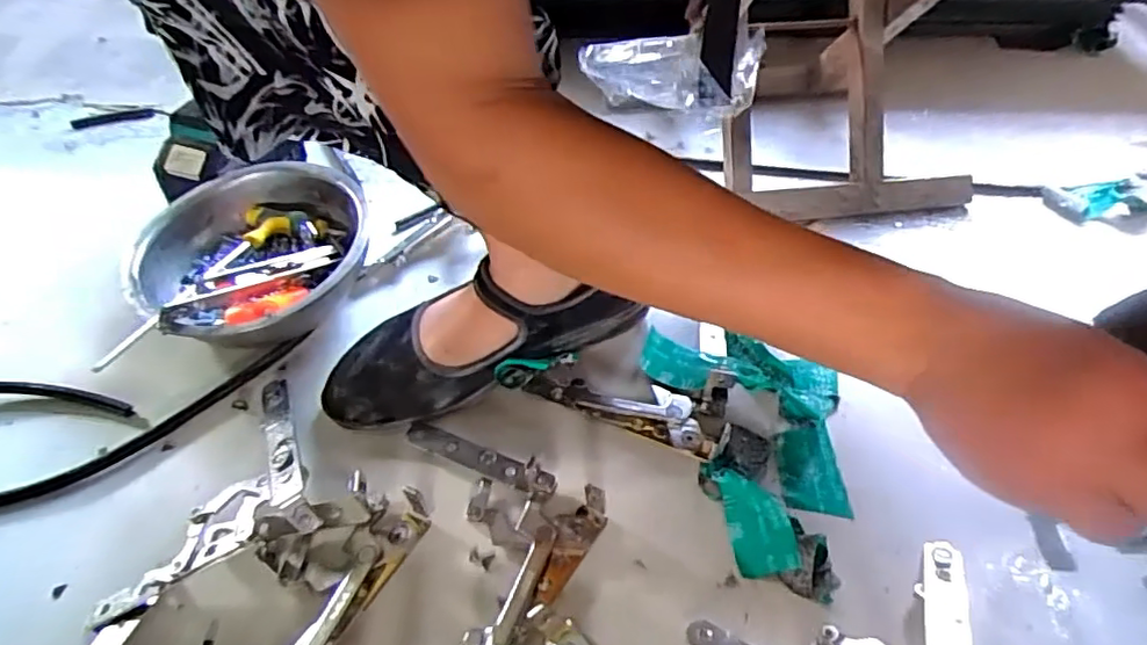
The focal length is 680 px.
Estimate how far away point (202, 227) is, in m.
0.514
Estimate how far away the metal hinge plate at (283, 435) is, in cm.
44.6
